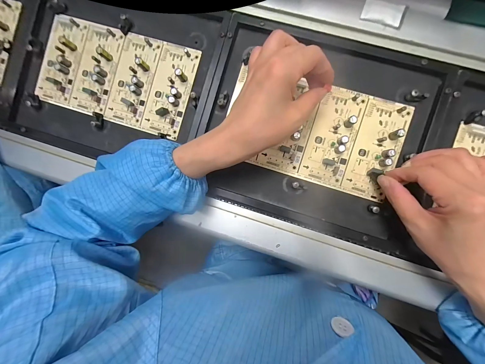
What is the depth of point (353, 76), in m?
0.26
